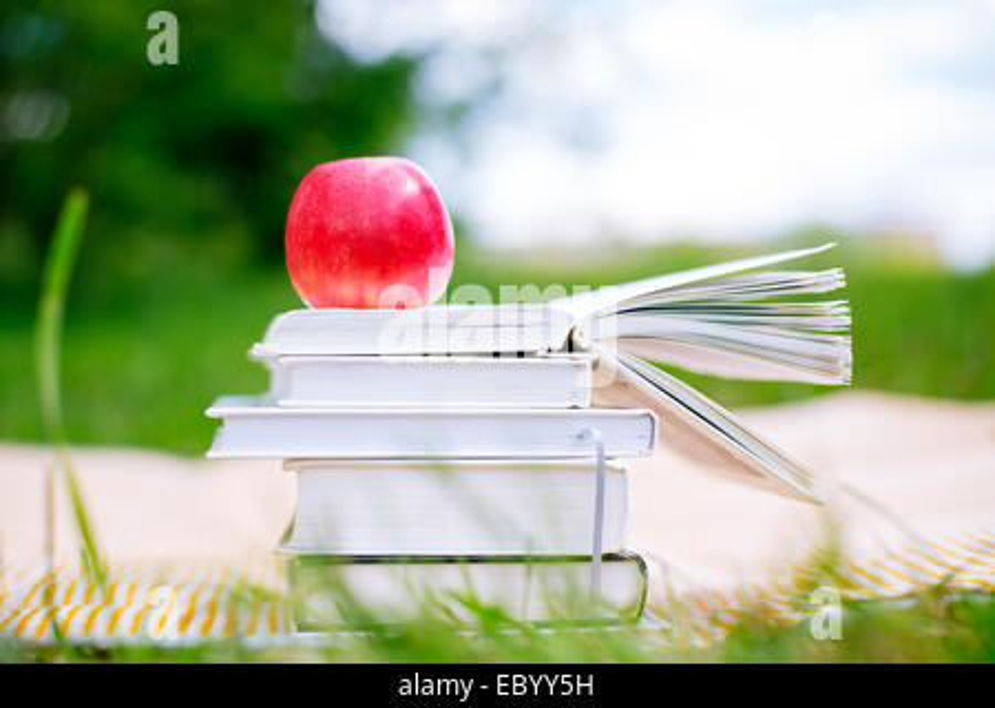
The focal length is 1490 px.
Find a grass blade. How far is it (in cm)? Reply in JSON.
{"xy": [49, 361], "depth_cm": 55.5}
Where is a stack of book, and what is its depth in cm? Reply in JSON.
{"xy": [514, 436], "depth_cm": 65.6}
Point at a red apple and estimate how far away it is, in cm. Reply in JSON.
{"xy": [368, 235], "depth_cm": 72.2}
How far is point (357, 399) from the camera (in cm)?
66.7
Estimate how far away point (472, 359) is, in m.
0.666
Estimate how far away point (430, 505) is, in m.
0.662
